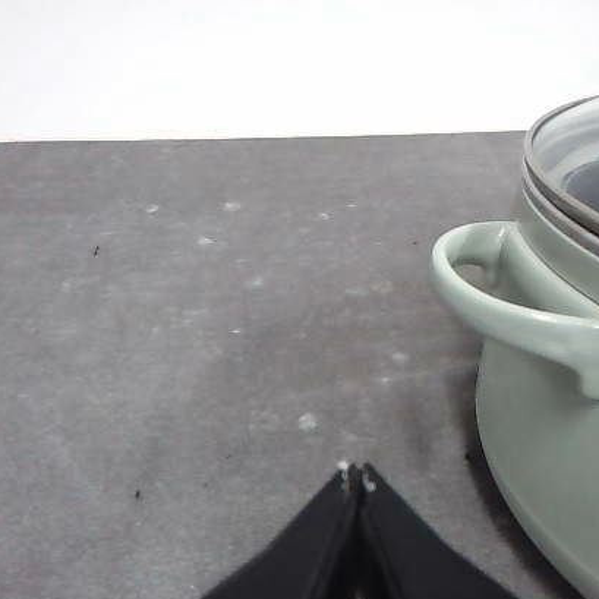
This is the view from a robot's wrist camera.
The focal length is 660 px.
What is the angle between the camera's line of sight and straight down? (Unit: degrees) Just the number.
61
